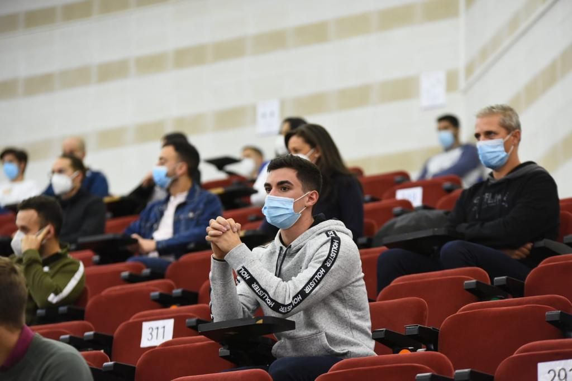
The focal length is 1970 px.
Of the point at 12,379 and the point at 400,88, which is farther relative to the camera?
the point at 400,88

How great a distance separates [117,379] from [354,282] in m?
0.85

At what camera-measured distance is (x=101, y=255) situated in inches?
392

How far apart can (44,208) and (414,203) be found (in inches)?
108

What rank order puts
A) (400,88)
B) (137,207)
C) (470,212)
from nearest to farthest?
(470,212) < (137,207) < (400,88)

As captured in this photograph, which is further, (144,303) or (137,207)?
(137,207)

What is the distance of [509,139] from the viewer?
7790mm

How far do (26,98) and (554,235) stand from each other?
36.9ft

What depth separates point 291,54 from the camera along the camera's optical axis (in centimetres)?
1621

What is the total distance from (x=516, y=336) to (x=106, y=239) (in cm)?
448

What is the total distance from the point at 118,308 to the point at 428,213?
136 centimetres

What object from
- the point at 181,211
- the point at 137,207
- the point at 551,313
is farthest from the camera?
the point at 137,207

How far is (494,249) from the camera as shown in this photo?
705 centimetres

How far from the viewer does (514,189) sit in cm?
751

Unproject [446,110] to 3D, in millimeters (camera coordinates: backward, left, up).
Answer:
(-14800, -1207, 604)

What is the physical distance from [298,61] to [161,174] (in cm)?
623

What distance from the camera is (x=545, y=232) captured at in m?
7.30

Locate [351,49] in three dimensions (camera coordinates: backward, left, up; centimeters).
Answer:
(-1573, -52, 113)

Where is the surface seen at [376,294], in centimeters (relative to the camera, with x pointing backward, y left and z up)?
(-745, -34, -40)

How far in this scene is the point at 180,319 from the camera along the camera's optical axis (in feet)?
22.8

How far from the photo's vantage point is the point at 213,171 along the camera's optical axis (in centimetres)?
1636

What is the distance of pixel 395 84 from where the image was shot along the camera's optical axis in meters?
15.3

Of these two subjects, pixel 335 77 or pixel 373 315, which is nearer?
pixel 373 315
